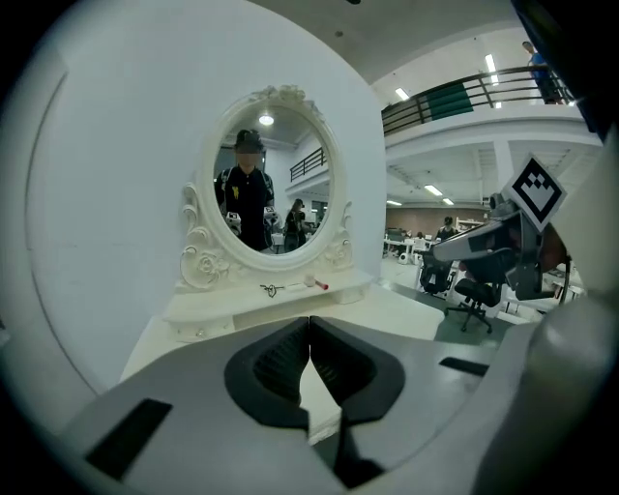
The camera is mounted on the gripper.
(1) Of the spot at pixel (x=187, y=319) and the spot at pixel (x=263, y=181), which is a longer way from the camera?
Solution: spot at pixel (x=263, y=181)
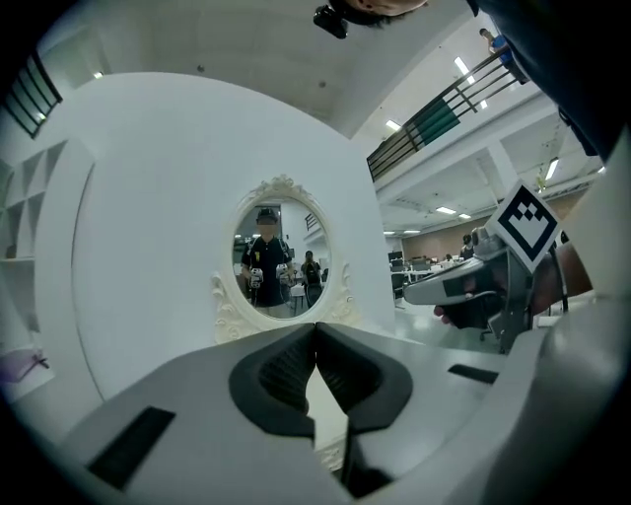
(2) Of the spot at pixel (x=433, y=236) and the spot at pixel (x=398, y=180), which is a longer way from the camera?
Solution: spot at pixel (x=433, y=236)
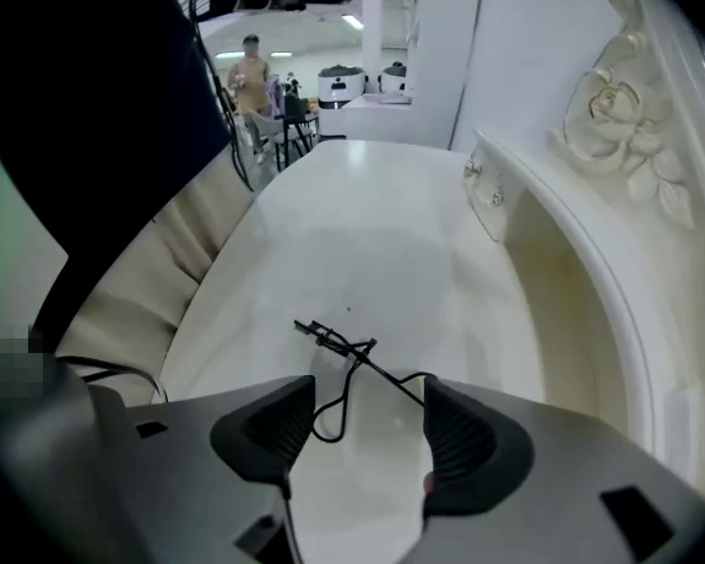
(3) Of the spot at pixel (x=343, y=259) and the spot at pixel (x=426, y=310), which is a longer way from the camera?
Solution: spot at pixel (x=343, y=259)
